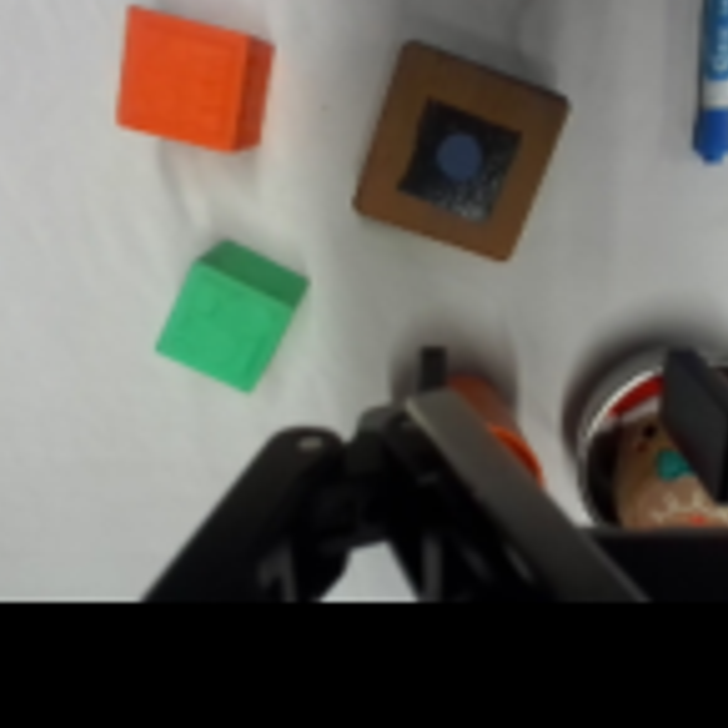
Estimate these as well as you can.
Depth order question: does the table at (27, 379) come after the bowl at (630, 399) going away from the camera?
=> Yes.
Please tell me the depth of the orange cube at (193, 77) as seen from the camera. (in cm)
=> Approximately 28.7 cm.
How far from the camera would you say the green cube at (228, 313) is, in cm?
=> Approximately 33.1 cm.
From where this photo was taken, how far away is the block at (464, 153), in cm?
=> Approximately 30.0 cm.
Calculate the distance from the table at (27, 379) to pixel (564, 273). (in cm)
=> Approximately 34.4 cm.
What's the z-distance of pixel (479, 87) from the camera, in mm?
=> Approximately 287 mm.
